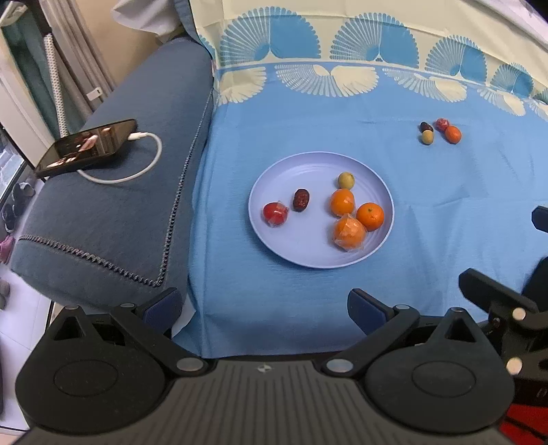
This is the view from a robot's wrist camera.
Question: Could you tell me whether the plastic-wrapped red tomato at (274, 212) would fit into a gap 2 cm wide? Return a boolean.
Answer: False

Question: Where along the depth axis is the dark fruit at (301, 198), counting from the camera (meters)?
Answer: Roughly 0.351 m

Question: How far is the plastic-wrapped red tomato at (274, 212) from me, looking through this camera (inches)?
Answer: Roughly 13.1 in

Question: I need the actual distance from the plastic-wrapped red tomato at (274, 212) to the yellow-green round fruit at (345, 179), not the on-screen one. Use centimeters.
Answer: Roughly 12.0 cm

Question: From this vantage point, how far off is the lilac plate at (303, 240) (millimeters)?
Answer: Roughly 334 mm

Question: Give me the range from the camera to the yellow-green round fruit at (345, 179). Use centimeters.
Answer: Roughly 35.9 cm

